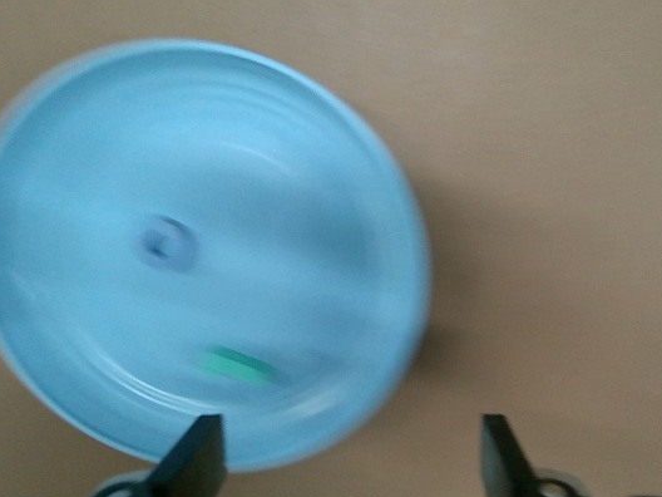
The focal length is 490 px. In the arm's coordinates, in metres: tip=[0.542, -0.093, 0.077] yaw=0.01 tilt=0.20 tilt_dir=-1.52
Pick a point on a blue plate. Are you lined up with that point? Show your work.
Blue plate: at (202, 239)
Where the gripper would land: (360, 331)
Gap right in the picture ≈ -0.074 m
Gap up in the picture ≈ 0.045 m
Picture right, in the arm's axes = (cos(yaw), sin(yaw)) = (cos(0.01), sin(0.01)) = (1.000, 0.010)
Picture up, in the arm's axes = (-sin(yaw), cos(yaw)) = (-0.010, 1.000)
Move = gap right · picture right + gap up · picture up = -0.074 · (1.000, 0.010) + 0.045 · (-0.010, 1.000) = (-0.074, 0.044) m
Goal = tip + move = (0.542, -0.093) + (-0.074, 0.044) = (0.468, -0.049) m
Length of the move = √((-0.074)² + 0.044²) = 0.086 m
Lined up (within 0.02 m)? 0.086 ≥ 0.02, so no
